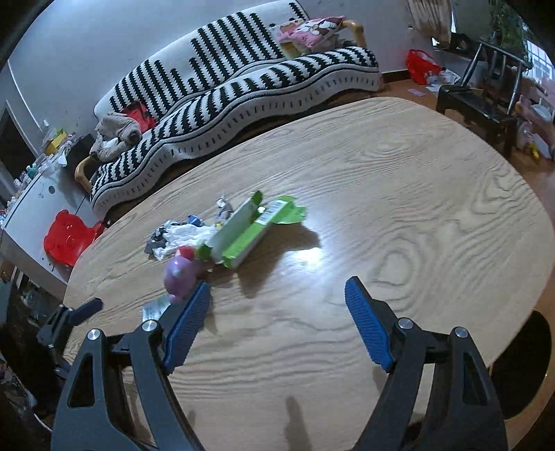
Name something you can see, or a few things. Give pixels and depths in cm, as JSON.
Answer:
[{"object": "purple toy", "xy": [178, 277], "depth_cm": 21.4}]

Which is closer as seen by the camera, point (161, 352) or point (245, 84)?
point (161, 352)

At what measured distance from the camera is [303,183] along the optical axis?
0.30m

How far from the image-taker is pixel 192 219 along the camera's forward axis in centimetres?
30.3

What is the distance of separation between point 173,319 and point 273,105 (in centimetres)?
87.1

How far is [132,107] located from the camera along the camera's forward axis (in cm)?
97.0

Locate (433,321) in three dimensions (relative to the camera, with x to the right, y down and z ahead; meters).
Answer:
(0.141, 0.085, 0.142)

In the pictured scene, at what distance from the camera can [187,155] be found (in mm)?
822

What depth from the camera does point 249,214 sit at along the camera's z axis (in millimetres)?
254

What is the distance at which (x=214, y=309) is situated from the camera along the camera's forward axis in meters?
0.23

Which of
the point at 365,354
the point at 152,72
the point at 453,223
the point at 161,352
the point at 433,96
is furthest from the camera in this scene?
the point at 433,96

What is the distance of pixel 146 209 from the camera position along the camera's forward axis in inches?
17.52

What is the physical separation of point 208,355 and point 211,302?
0.07 m

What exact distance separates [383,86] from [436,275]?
1.95 meters

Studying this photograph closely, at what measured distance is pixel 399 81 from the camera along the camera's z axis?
1.42 meters

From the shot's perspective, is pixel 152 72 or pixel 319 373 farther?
pixel 152 72

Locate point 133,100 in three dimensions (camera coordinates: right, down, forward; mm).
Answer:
(-962, -840, 974)

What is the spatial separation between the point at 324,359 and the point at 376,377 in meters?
0.05
